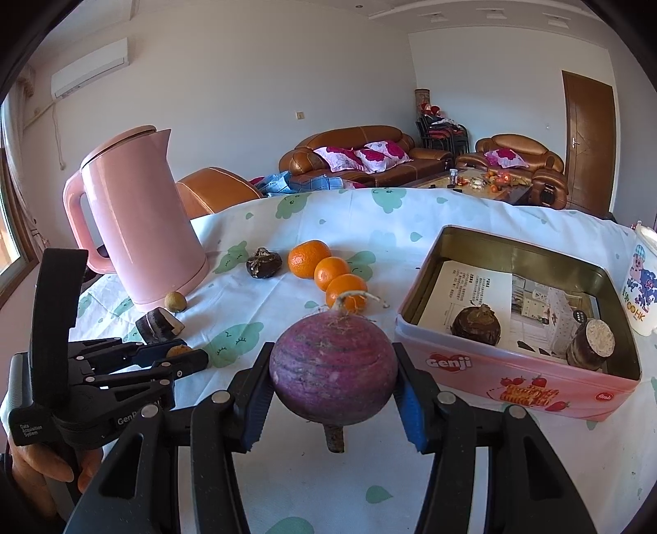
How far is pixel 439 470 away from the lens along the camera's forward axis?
0.144 ft

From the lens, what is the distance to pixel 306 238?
0.320 metres

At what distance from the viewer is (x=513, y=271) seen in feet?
0.721

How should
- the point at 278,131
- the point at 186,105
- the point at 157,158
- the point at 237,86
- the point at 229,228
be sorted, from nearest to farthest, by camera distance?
1. the point at 157,158
2. the point at 229,228
3. the point at 186,105
4. the point at 237,86
5. the point at 278,131

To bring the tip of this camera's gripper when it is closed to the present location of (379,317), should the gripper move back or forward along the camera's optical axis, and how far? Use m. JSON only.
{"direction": "forward", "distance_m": 0.087}

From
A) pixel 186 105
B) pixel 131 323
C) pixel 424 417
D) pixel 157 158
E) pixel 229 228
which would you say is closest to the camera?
pixel 424 417

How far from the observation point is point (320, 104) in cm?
245.4

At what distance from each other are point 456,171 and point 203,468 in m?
1.932

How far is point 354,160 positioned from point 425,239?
2.249 m

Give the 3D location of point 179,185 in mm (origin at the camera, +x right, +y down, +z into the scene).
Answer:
(-886, -573, 1202)

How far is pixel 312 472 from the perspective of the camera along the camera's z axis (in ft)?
0.380

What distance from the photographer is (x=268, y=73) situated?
6.315 feet

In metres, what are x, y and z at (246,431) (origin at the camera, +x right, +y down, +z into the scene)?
(-0.026, 0.045, 0.064)

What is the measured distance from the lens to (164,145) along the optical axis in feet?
0.768

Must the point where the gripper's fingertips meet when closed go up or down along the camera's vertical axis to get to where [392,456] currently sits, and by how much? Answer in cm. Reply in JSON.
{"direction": "down", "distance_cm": 6.3}

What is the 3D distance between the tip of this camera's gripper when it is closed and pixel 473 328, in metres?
0.104

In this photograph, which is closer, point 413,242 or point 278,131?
point 413,242

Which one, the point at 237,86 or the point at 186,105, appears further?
the point at 237,86

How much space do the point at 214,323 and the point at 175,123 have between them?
2403 mm

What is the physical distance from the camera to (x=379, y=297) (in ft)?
0.773

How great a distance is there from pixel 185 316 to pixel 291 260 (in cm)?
14.1

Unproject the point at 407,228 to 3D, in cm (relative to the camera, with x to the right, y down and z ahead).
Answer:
(8.9, -6.4, 28.2)

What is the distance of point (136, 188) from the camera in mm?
213

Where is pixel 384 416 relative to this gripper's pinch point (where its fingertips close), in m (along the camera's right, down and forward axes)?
(0.033, 0.048, 0.012)

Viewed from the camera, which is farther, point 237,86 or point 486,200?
point 237,86

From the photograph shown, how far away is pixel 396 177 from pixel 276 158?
4.168 ft

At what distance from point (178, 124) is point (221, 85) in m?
0.580
